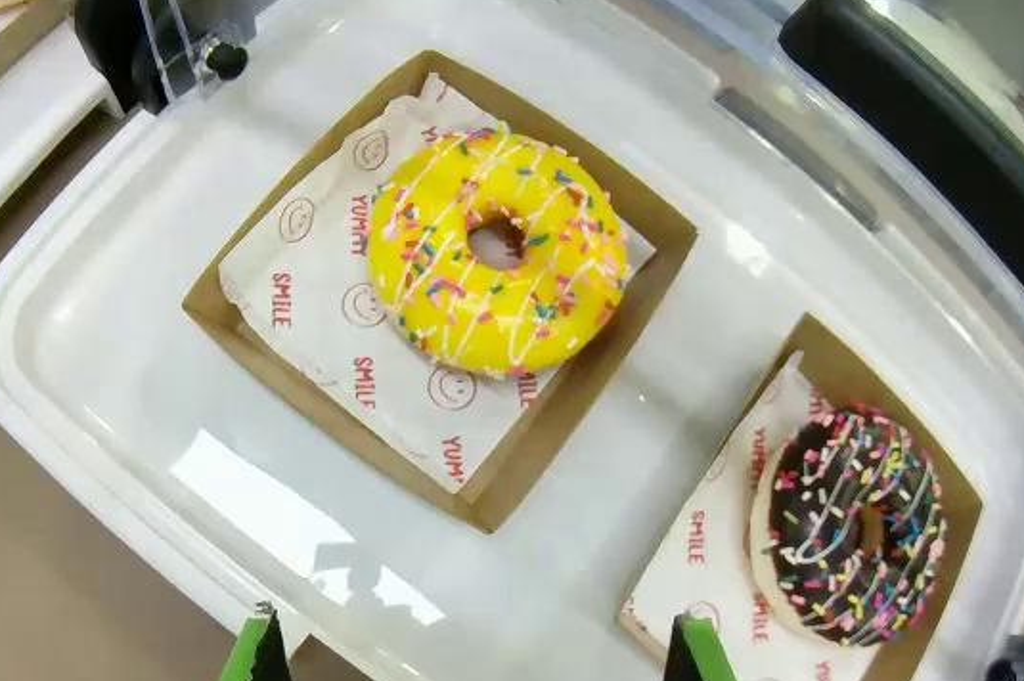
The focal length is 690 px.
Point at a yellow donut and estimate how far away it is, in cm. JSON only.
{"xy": [477, 316], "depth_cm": 22.6}
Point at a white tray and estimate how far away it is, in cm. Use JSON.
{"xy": [494, 632], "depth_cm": 24.2}
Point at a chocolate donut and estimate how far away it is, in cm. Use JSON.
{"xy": [846, 513], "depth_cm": 22.3}
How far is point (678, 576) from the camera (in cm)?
25.0
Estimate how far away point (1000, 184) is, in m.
0.068
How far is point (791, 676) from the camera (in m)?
0.247
